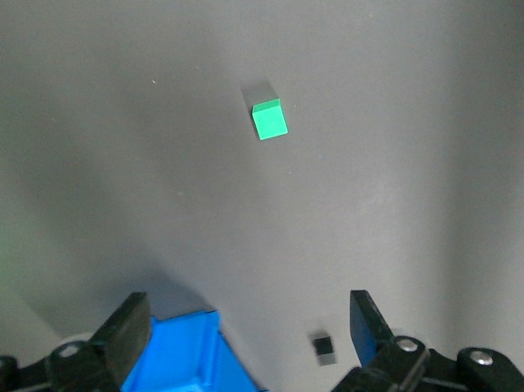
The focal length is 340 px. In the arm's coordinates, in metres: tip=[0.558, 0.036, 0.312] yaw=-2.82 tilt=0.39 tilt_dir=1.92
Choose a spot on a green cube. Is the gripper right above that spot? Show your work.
Green cube: pixel (270, 118)
Where the gripper would land: (259, 128)
Error right in the picture: about 0.013 m
Error up in the picture: about 0.011 m
Picture right, in the arm's axes = (cos(yaw), sin(yaw)) = (cos(-2.82), sin(-2.82)) = (-0.949, -0.316)
Picture up, in the arm's axes = (-sin(yaw), cos(yaw)) = (0.316, -0.949)
Move = error right * picture right + error up * picture up = 0.013 * (-0.949, -0.316) + 0.011 * (0.316, -0.949) = (-0.009, -0.015) m
New position = tip + move = (0.558, 0.036) + (-0.009, -0.015) = (0.549, 0.021) m
Length of the move = sqrt((-0.009)^2 + (-0.015)^2) = 0.017 m
Lined up (within 0.02 m)? 0.017 < 0.02, so yes
